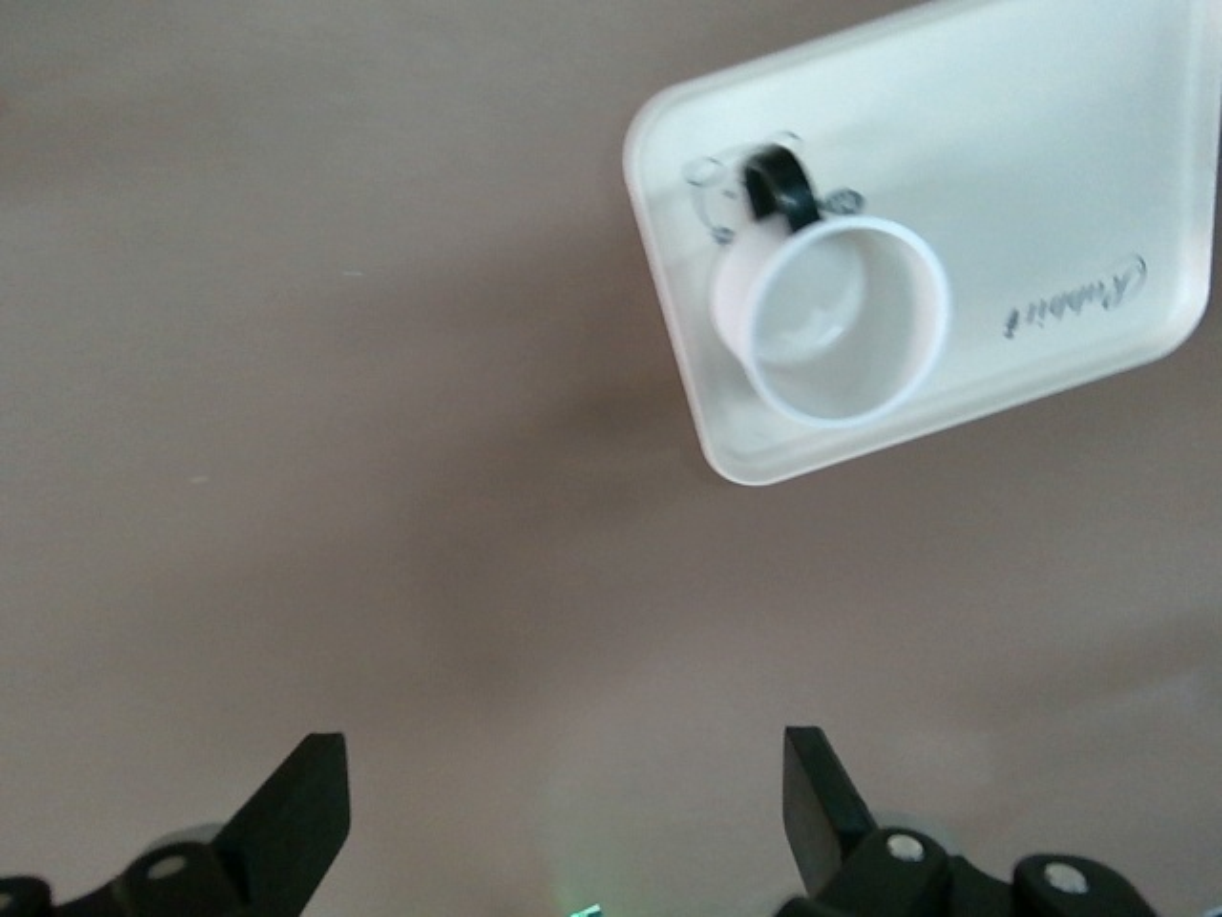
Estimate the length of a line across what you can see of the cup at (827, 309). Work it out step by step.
Actual size ≈ 11.2 cm
Opposite edges: (732, 247), (927, 374)
Size in the image = √((927 - 732)² + (374 - 247)²) = 233 px
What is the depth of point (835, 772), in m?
0.13
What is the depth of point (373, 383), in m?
0.40
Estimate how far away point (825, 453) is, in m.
0.44
